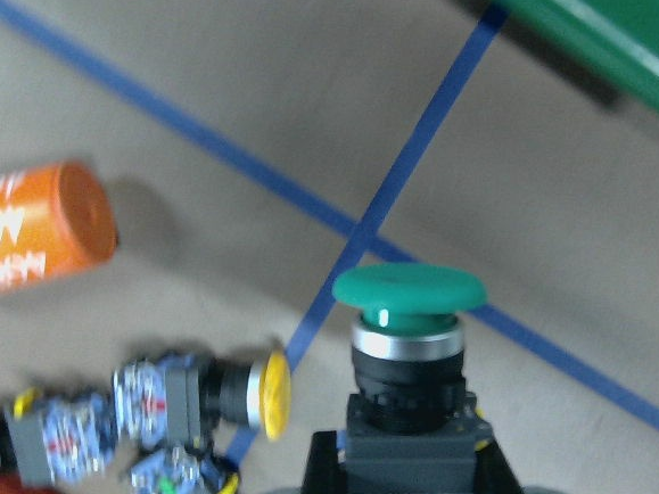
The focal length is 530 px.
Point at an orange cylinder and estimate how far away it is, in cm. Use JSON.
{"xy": [57, 215], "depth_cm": 21.0}
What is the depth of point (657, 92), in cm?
19.2
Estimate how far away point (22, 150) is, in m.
0.248
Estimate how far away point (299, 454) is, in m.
0.275
